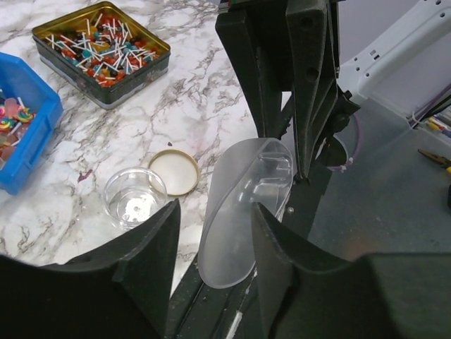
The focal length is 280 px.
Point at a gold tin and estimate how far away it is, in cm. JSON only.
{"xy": [137, 78], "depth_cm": 49.2}
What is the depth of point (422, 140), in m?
0.71
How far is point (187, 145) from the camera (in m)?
0.50
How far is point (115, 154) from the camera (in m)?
0.45
